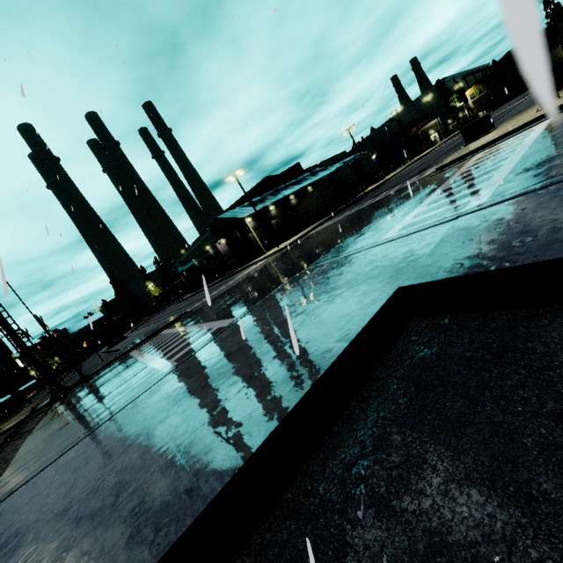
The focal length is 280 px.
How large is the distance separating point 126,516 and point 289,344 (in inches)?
102

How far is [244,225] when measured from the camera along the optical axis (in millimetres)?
42719

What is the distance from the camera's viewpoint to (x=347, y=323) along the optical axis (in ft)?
12.5

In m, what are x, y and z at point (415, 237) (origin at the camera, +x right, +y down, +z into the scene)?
(2.70, -0.88, 5.68)

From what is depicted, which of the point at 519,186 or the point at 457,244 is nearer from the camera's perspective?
the point at 457,244

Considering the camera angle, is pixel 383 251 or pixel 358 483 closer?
pixel 358 483

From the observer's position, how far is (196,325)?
14.0m

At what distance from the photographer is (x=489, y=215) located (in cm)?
454

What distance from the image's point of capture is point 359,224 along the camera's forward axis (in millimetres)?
14375

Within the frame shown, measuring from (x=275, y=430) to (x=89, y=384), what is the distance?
59.1 feet

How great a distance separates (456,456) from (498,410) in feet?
1.62

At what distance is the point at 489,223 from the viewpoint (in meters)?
4.21

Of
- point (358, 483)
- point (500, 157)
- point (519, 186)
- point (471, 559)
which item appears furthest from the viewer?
point (500, 157)

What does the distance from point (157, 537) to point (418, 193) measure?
14.1 metres

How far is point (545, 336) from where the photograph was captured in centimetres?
247

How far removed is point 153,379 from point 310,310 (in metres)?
5.91

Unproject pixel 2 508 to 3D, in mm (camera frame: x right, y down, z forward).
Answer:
(-4678, 3794, 4715)

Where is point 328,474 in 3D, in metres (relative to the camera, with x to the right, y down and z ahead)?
(0.40, 1.66, 2.42)

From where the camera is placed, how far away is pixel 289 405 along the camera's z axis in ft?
9.21

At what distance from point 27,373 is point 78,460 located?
158ft

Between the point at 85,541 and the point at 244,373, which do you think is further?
the point at 244,373

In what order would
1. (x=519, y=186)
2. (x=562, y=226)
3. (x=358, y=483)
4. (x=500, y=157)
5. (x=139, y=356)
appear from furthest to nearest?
(x=139, y=356), (x=500, y=157), (x=519, y=186), (x=562, y=226), (x=358, y=483)

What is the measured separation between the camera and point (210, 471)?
2.54 m
